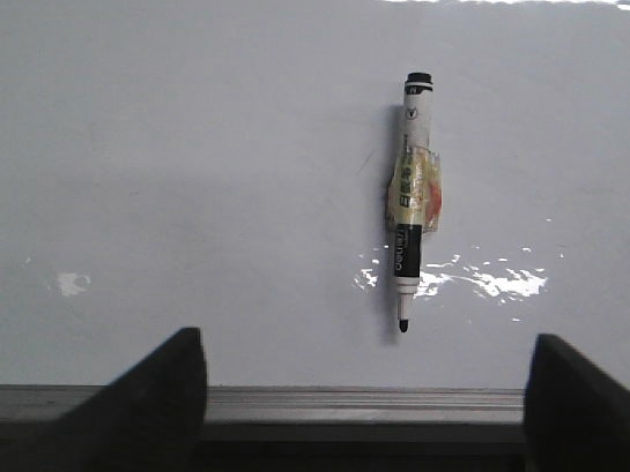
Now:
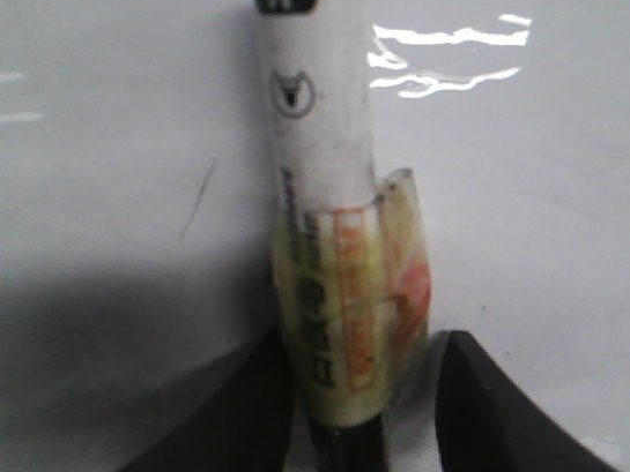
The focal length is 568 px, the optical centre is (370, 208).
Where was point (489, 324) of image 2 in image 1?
[463, 232]
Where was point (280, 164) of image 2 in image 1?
[403, 133]
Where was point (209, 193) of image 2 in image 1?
[370, 160]
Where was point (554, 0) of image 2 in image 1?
[489, 117]
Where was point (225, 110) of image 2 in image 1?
[381, 134]
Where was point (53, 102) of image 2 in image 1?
[331, 123]
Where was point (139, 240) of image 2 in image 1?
[343, 173]
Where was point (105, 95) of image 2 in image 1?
[347, 124]
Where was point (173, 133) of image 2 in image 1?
[364, 139]
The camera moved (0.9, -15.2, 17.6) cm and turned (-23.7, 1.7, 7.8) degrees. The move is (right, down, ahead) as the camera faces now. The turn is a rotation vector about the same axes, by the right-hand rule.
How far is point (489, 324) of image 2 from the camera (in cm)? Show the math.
Same point in image 1: (463, 232)
Lens distortion: small
Without the rotation = (463, 232) rotated by (23.7, -1.7, -7.8) degrees = (438, -25)
Disparity in y = -25 - 324 = -349 px
Pixels from centre = -25 - 208 = -233 px
Depth = (focal length * move down - pixels from centre * move ahead) / disparity = (568 * (-15.2) - (-233) * 17.6) / (-349) = (-8633.6 - (-4100.8)) / (-349) = -4532.8 / (-349) = 13.0 cm
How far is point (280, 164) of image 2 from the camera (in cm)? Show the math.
Same point in image 1: (403, 133)
Lens distortion: small
Without the rotation = (403, 133) rotated by (23.7, -1.7, -7.8) degrees = (360, -139)
Disparity in y = -139 - 164 = -303 px
Pixels from centre = -139 - 208 = -347 px
Depth = (focal length * move down - pixels from centre * move ahead) / disparity = (568 * (-15.2) - (-347) * 17.6) / (-303) = (-8633.6 - (-6107.2)) / (-303) = -2526.4 / (-303) = 8.3 cm
